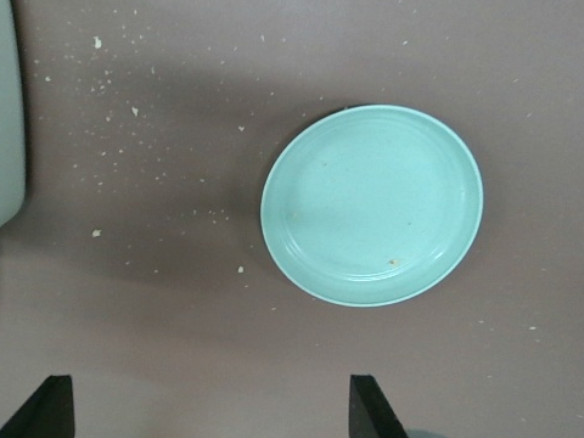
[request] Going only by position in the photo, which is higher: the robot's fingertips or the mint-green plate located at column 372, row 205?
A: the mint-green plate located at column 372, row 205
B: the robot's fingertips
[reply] A
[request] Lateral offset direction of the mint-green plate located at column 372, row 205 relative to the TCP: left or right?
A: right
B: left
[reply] A
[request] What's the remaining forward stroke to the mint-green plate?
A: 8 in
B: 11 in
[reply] B
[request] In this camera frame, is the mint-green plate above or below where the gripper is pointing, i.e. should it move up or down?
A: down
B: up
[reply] B
